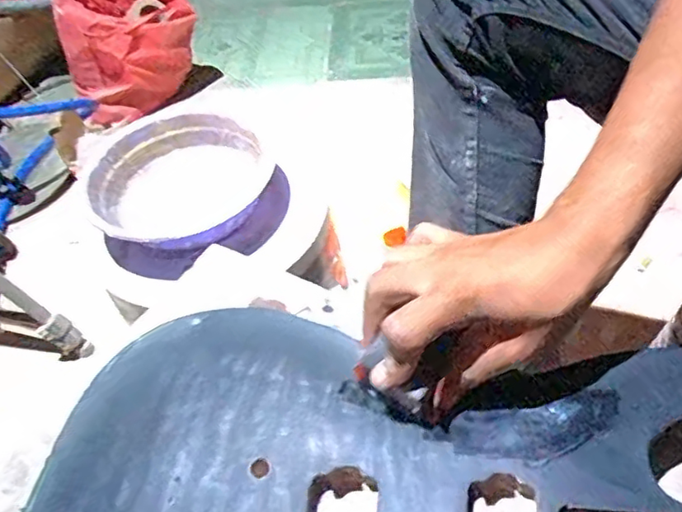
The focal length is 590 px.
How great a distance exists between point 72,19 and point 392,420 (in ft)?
3.743

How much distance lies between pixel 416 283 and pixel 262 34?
140.9cm

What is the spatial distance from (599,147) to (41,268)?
1086 millimetres

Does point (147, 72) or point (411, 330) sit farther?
point (147, 72)

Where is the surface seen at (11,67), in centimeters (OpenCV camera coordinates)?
(-70.7, -41.0, 132.9)

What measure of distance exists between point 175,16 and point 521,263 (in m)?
1.151

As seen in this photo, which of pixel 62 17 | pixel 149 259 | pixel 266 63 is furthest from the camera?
pixel 266 63

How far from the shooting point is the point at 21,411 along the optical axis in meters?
0.954

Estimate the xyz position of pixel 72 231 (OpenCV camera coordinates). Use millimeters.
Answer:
(-509, -50, 1192)

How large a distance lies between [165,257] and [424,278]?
375 mm

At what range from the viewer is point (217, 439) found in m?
0.369

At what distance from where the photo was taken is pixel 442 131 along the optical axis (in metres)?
0.497

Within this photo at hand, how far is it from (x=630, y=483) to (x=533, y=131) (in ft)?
0.932

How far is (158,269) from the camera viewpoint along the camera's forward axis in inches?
25.29

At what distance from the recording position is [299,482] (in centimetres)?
34.4

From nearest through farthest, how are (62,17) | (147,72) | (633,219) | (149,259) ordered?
(633,219), (149,259), (62,17), (147,72)

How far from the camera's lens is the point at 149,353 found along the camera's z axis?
411mm

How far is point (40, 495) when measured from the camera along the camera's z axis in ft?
1.205

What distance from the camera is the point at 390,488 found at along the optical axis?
1.101ft

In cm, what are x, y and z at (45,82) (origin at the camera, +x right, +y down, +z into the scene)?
(-67.7, -40.4, 141.7)

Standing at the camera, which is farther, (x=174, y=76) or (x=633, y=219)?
(x=174, y=76)

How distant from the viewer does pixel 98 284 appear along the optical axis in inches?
47.59

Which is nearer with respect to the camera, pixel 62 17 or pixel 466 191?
pixel 466 191
